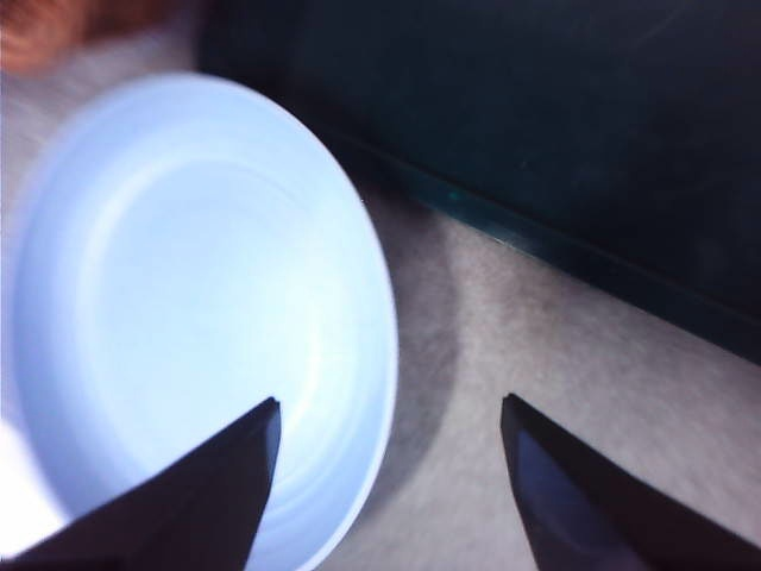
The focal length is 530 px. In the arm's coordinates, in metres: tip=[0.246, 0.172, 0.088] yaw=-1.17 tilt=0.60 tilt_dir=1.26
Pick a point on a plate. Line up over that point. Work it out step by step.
Plate: at (180, 299)
Going straight down, the gripper lands at: (480, 374)
Gap right in the picture ≈ -0.134 m
Gap up in the picture ≈ 0.022 m
Picture right, in the arm's axes = (cos(yaw), sin(yaw)) = (cos(-1.17), sin(-1.17)) = (0.390, -0.921)
Picture up, in the arm's axes = (-sin(yaw), cos(yaw)) = (0.921, 0.390)
Move = gap right · picture right + gap up · picture up = -0.134 · (0.390, -0.921) + 0.022 · (0.921, 0.390) = (-0.032, 0.132) m
Goal = tip + move = (0.246, 0.172) + (-0.032, 0.132) = (0.214, 0.304) m
Distance to move = √((-0.032)² + 0.132²) = 0.136 m
Lined up to begin with (within 0.02 m)? 0.136 ≥ 0.02, so no
